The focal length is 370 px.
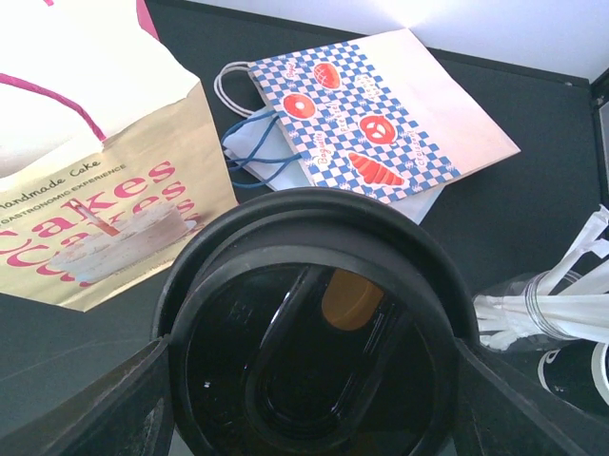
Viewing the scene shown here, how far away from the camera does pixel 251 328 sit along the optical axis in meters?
0.09

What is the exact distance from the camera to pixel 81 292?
37.5 centimetres

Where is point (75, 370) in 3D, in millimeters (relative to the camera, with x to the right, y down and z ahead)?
(-246, 154, 402)

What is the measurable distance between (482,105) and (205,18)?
46.4 cm

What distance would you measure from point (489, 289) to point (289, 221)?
0.40 m

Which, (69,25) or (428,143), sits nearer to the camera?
(69,25)

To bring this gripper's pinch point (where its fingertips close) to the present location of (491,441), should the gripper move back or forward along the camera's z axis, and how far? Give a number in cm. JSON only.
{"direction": "back", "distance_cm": 2.5}

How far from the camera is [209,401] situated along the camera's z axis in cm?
9.2

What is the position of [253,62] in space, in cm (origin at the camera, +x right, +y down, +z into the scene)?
(-6.6, -23.6, 52.3)

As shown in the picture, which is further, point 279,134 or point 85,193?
point 279,134

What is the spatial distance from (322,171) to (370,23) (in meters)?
0.32

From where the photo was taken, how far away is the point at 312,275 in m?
0.08

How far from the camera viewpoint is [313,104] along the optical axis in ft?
1.64

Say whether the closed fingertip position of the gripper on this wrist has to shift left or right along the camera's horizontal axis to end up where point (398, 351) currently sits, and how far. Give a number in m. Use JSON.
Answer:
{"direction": "right", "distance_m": 0.020}

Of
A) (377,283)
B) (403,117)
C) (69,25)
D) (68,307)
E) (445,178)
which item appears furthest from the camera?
(403,117)

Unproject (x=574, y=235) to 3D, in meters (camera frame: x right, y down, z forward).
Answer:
(0.362, 0.008, 0.487)

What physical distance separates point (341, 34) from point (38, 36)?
1.636 ft

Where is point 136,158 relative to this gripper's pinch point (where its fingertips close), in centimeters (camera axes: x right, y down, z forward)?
(-10.5, -7.8, 13.6)

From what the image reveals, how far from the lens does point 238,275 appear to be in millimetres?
82

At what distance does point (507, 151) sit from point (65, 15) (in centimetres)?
49.3

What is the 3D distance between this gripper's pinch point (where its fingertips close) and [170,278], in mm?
43

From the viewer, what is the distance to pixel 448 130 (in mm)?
501

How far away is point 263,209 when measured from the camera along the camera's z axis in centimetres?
9.5

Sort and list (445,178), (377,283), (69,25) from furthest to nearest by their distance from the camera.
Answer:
(445,178)
(69,25)
(377,283)

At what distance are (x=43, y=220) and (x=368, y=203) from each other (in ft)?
0.76

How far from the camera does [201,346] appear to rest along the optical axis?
89 millimetres
